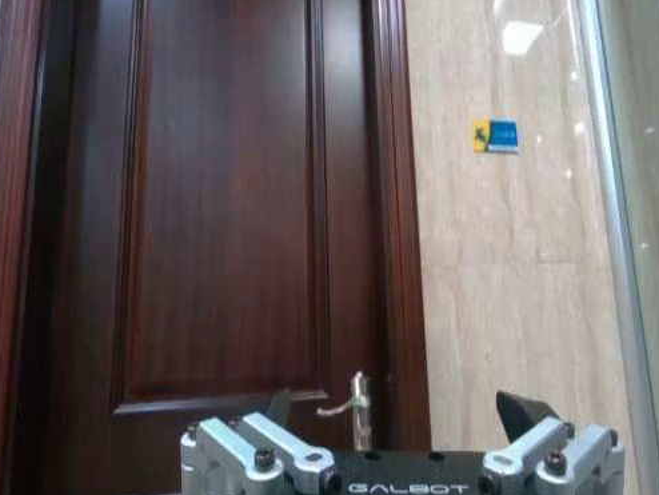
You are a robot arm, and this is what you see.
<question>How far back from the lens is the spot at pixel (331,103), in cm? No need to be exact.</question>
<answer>Depth: 110 cm.</answer>
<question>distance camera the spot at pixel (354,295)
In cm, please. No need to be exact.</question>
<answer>The spot at pixel (354,295) sits about 101 cm away.</answer>
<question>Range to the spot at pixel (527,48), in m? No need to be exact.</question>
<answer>Roughly 1.09 m from the viewpoint.</answer>
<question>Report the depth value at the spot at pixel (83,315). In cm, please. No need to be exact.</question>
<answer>Its depth is about 95 cm.</answer>
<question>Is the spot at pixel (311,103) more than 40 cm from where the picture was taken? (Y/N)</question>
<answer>Y</answer>
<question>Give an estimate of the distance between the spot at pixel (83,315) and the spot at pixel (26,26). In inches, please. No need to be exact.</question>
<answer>About 18 in, straight-line.</answer>
